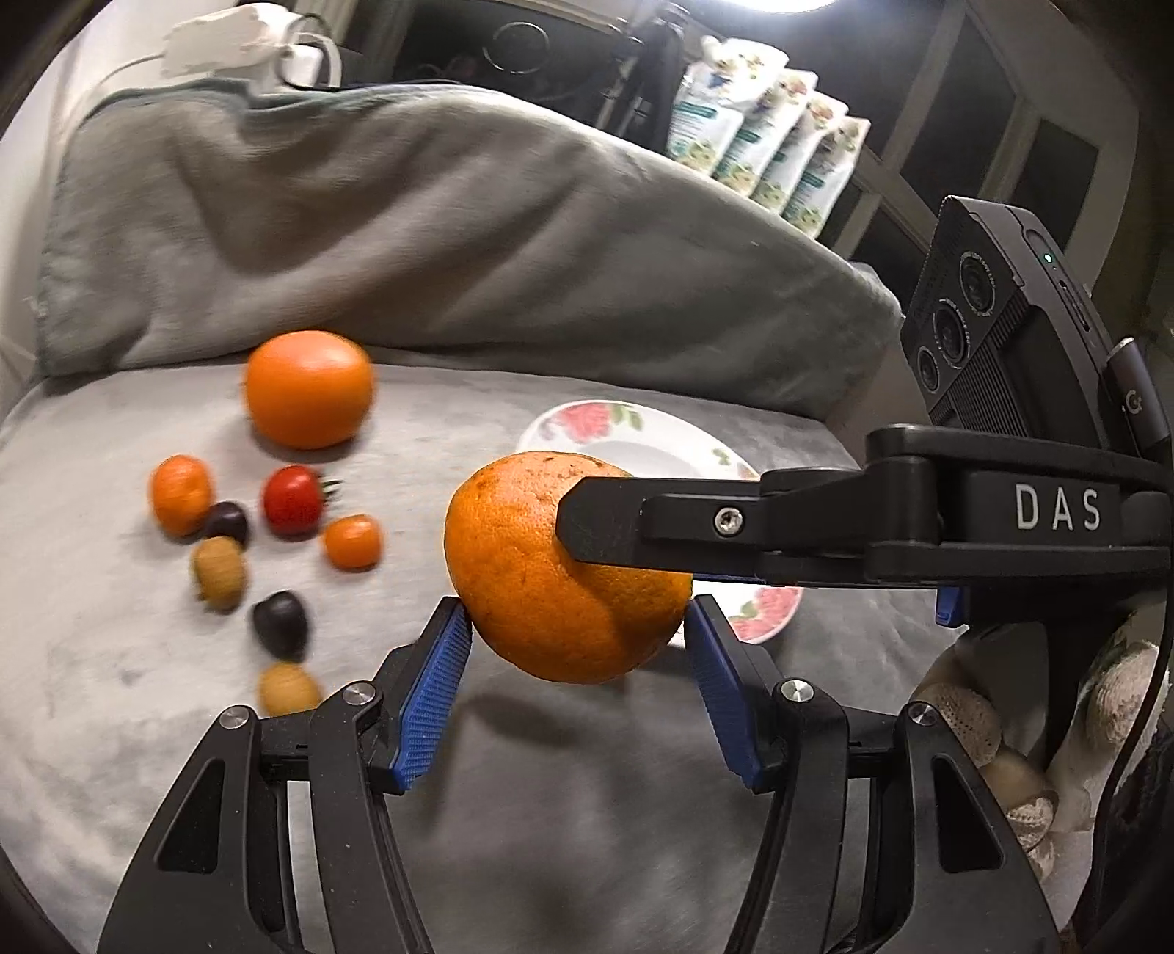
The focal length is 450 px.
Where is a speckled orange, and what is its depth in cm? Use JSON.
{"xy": [566, 571], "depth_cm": 10.2}
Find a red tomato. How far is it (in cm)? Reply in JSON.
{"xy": [293, 500], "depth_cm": 17.3}
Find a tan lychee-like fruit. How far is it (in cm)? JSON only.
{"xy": [219, 574], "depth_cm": 13.7}
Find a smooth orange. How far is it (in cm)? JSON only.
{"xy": [308, 387], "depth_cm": 18.9}
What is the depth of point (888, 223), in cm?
109.9
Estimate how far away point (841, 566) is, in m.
0.06
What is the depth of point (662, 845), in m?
0.14
